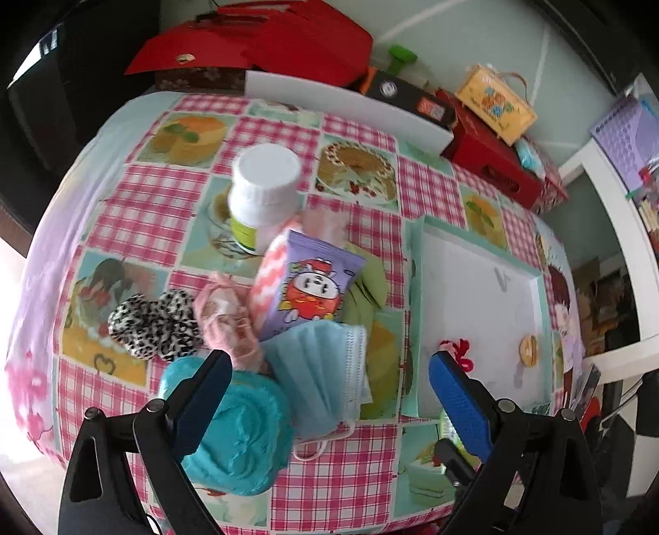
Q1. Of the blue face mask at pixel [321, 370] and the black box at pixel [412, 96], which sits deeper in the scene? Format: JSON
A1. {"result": "black box"}

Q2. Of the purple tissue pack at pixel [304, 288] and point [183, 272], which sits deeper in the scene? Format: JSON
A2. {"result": "point [183, 272]"}

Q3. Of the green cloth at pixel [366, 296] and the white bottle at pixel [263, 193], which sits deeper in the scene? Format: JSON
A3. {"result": "green cloth"}

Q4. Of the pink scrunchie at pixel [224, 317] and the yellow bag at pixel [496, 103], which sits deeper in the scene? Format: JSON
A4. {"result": "yellow bag"}

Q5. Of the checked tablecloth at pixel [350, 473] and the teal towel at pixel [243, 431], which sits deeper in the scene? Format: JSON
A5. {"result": "checked tablecloth"}

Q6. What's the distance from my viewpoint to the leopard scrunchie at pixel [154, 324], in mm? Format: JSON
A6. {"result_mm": 168}

